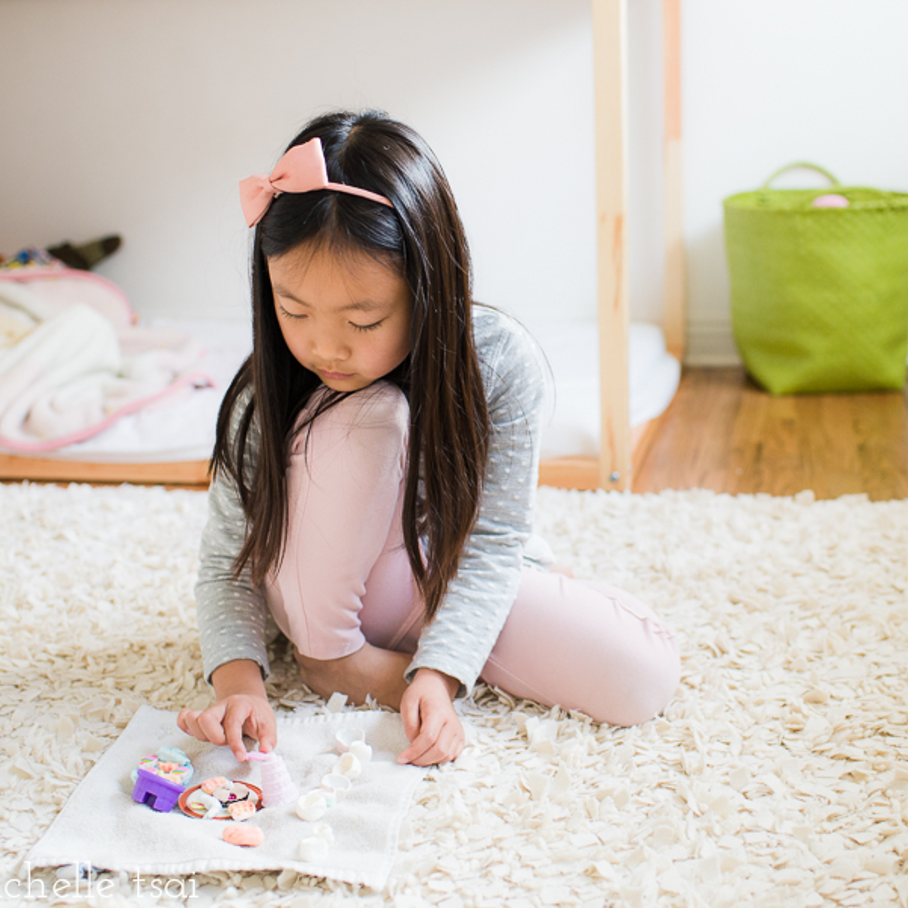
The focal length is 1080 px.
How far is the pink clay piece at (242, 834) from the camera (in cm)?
67.7
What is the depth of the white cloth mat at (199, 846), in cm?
69.3
